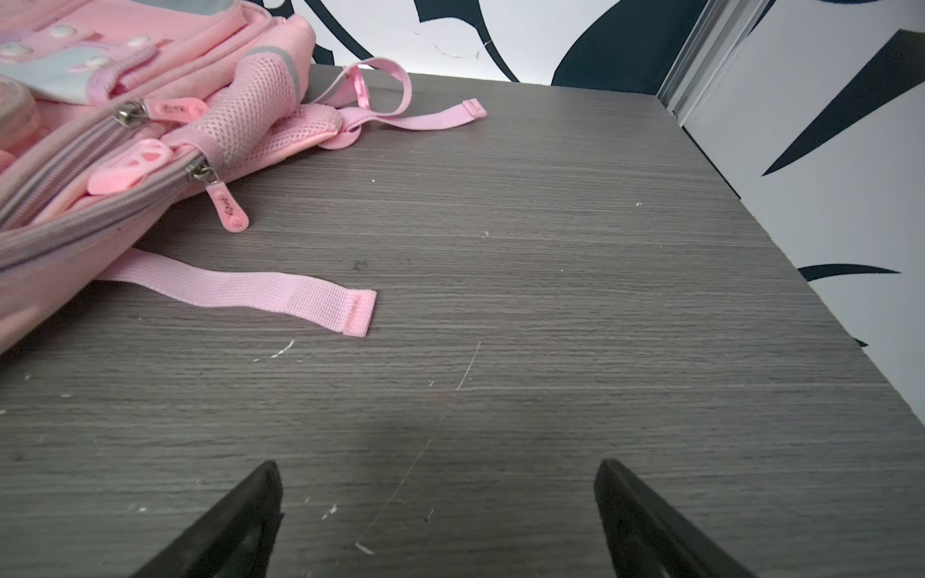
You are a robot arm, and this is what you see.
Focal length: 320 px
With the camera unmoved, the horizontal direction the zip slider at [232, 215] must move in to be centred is right.
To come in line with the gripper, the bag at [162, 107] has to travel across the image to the right.
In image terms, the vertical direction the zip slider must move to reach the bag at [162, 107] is up.
